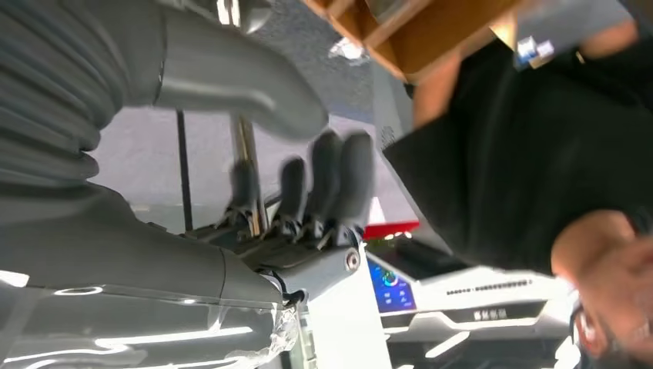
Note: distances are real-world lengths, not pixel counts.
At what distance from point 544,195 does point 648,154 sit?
17.1cm

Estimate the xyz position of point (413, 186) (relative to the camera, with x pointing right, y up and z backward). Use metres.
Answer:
(0.186, 0.005, -0.704)

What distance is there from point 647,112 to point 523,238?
0.961ft

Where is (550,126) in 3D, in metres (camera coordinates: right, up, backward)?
(0.406, 0.112, -0.591)

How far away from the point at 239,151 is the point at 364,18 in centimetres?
85.1

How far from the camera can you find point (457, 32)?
0.565ft

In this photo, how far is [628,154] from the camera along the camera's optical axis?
56.0 cm

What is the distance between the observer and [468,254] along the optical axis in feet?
2.19

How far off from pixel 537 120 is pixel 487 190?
153 millimetres

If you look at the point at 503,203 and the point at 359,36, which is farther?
the point at 503,203

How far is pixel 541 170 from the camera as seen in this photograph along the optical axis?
594 mm

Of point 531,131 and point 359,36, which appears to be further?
point 531,131

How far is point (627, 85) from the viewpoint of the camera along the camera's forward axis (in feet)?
1.87

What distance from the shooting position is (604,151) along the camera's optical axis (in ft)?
1.86

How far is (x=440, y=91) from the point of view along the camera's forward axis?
2.102 feet

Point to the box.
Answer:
(431,31)

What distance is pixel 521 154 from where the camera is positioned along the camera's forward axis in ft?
2.00
